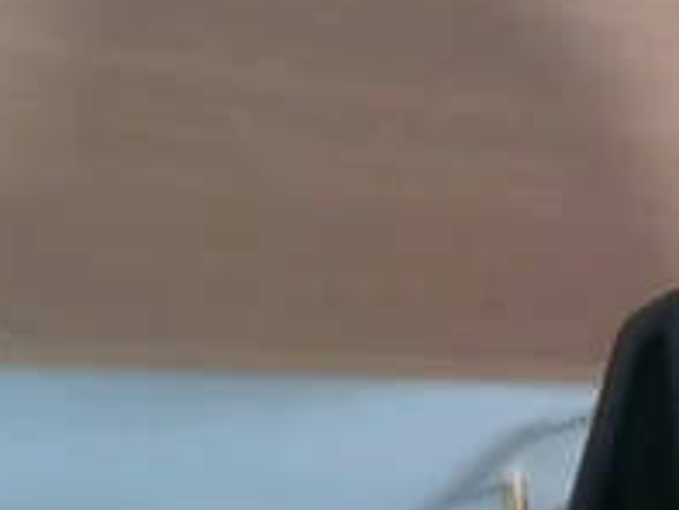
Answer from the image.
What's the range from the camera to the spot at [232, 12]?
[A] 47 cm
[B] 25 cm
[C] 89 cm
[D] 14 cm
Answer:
[B] 25 cm
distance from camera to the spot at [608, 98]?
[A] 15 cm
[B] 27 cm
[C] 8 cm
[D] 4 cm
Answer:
[B] 27 cm
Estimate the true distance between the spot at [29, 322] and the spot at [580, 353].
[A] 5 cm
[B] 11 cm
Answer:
[B] 11 cm
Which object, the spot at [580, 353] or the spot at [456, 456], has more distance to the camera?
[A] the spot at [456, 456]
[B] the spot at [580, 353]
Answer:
[A] the spot at [456, 456]
